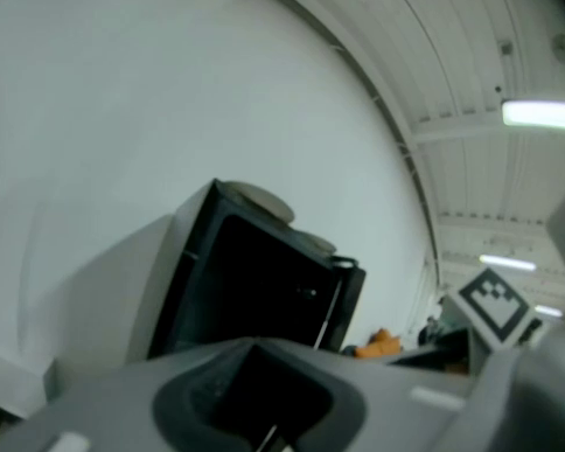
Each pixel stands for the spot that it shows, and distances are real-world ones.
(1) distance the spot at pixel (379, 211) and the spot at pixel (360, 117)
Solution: 0.76 m.
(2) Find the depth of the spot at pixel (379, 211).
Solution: 1.39 m.
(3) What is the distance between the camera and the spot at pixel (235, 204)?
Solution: 0.25 m.
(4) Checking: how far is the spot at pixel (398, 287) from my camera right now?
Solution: 1.80 m.
